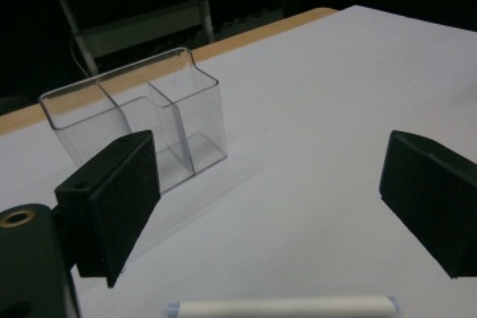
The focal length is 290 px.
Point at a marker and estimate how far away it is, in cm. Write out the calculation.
Location: (284, 306)
Endpoints: (171, 306), (395, 306)
Size in pixels = 395 − 171 = 224 px
Actual size ≈ 14.6 cm
Distance = focal length × actual size / size in pixels = 290 × 14.6 / 224 = 18.9 cm
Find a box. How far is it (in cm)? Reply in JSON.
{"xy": [141, 119], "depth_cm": 22.4}
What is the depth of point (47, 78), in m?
1.56
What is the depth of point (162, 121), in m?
0.24
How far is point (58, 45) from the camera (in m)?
1.50
